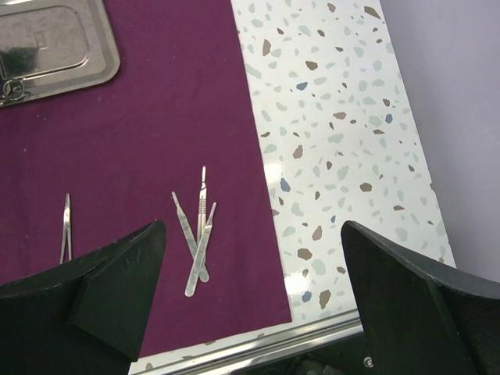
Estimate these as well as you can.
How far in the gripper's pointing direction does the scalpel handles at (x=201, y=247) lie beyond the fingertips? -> 4.8 in
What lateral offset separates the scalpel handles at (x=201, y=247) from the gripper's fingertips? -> left: 2.8 in
